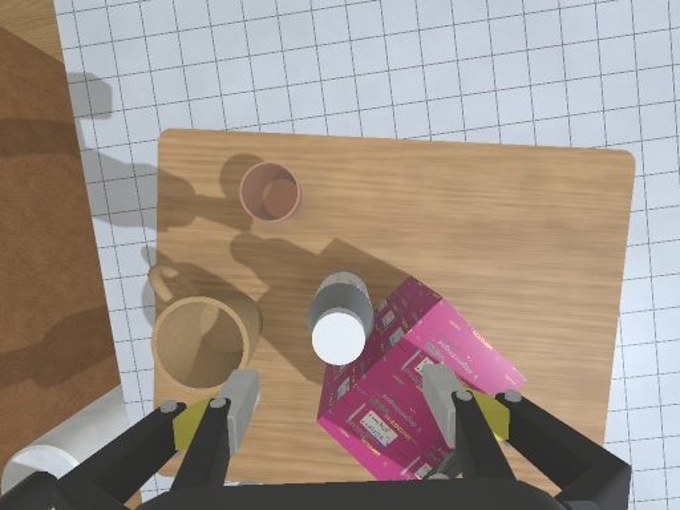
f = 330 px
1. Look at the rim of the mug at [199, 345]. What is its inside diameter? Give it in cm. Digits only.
7
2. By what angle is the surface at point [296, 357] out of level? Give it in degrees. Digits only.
0
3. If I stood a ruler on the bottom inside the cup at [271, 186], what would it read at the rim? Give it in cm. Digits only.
5
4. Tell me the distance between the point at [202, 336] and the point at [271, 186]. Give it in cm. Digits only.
16
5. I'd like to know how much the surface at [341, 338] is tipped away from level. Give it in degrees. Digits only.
0
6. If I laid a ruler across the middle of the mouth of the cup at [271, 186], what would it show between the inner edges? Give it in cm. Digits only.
5
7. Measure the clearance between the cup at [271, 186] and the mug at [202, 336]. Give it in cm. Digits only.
7
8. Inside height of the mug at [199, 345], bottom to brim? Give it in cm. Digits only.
6
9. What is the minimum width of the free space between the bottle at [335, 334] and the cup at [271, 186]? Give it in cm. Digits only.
6
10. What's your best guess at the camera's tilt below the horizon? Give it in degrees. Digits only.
86
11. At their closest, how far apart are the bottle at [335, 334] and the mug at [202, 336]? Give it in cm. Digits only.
5
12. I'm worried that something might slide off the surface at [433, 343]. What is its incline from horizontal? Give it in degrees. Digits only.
0
